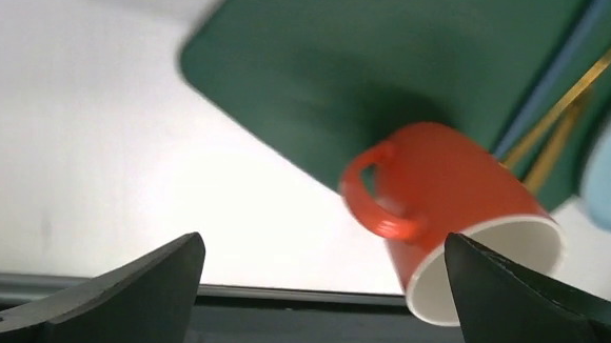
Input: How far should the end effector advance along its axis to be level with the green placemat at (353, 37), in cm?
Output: 12 centimetres.
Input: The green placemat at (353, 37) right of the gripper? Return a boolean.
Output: True
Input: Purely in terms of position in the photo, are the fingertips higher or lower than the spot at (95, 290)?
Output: Higher.
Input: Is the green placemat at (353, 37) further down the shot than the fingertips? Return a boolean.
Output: False.
